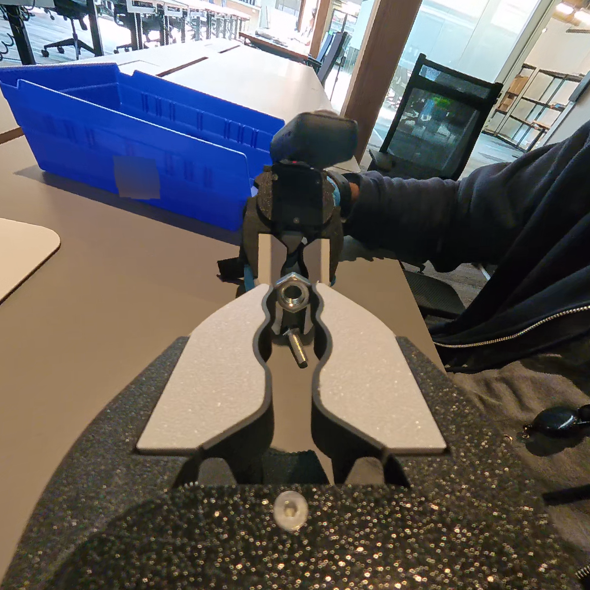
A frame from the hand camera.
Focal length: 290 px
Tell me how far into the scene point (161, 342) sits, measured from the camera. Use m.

Roughly 0.244 m from the viewpoint.

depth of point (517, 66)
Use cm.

Estimated at 245.7 cm.

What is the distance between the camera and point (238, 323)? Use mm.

About 99 mm from the camera.

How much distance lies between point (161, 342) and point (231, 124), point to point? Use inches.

They're about 15.8 in apart.

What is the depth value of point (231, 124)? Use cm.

Point (231, 124) sits about 49.3 cm away.

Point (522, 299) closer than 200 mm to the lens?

no

